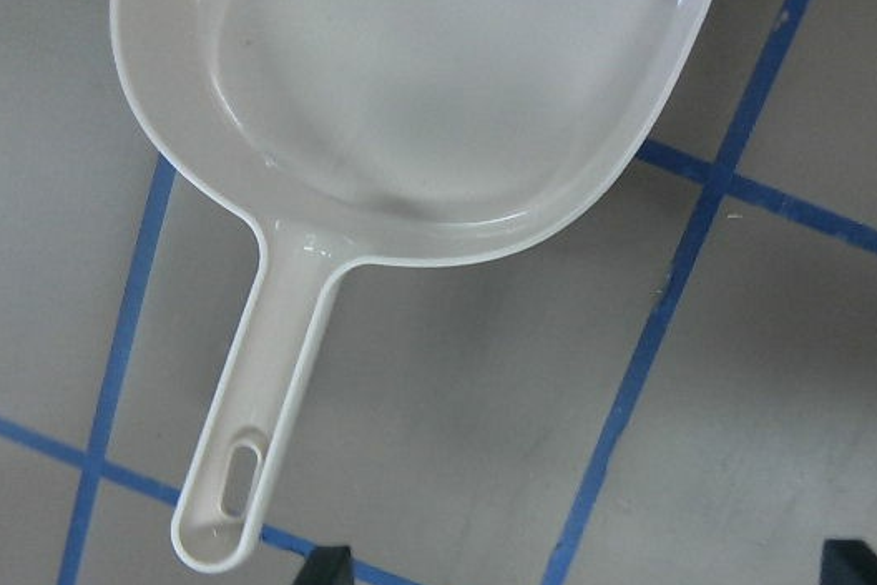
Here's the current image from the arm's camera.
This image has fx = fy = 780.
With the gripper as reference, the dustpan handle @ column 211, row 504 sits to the left.
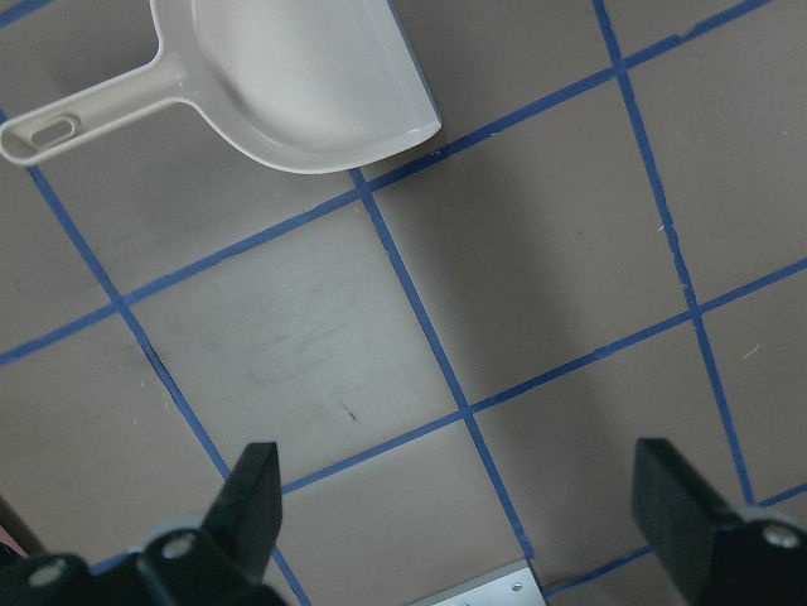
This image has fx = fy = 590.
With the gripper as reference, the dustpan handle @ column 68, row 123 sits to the left.
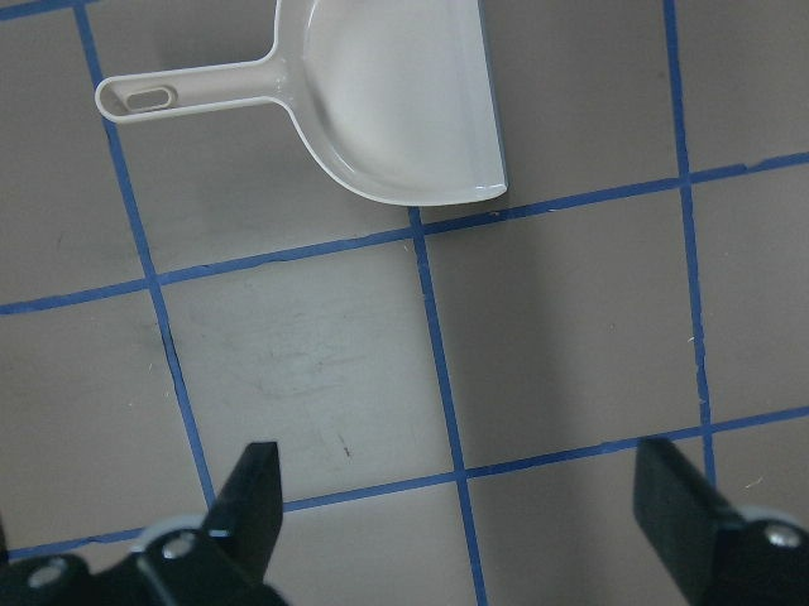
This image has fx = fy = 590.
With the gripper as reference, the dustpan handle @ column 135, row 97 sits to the left.
